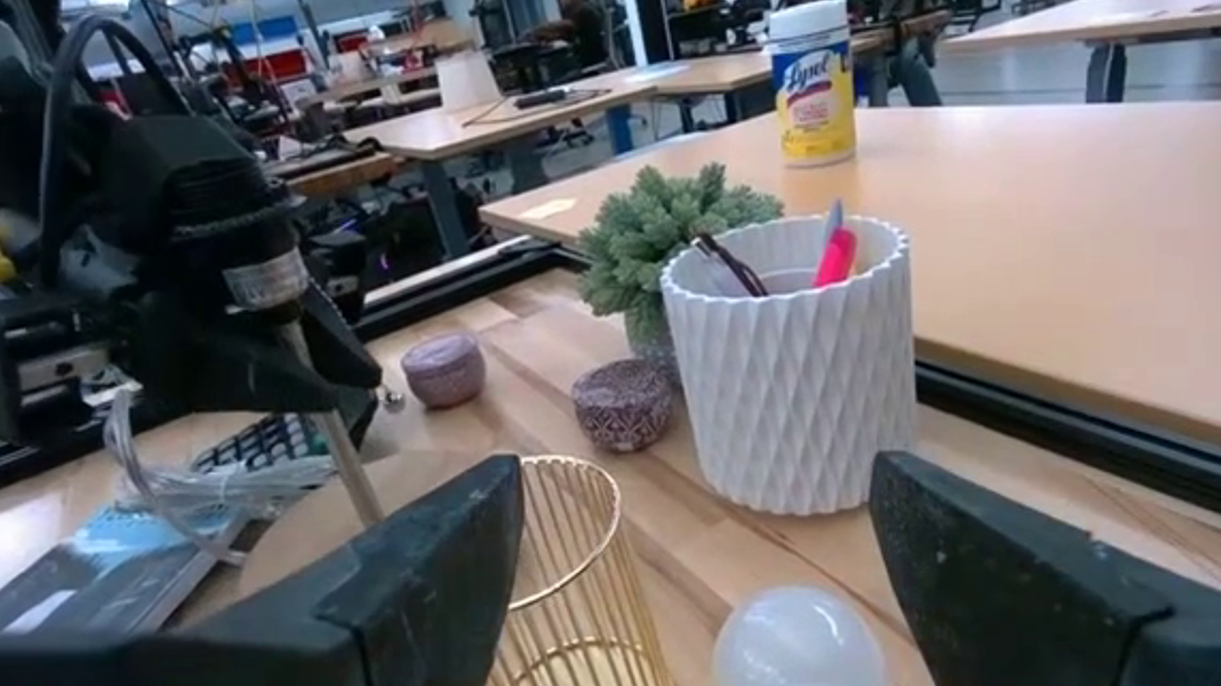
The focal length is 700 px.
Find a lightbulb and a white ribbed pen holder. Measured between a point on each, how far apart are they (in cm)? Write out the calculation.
Lightbulb: pixel (800, 674), depth ≈ 21.9 cm
White ribbed pen holder: pixel (787, 366), depth ≈ 30.2 cm
Difference across the image ≈ 9.9 cm
Depth difference = 30.2 - 21.9 = 8.3 cm
Straight-line distance = √(difference across the image² + depth difference²) = √(9.9² + 8.3²) = 12.9 cm
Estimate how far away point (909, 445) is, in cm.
34.3
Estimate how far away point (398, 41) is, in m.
3.908
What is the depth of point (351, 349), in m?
0.318
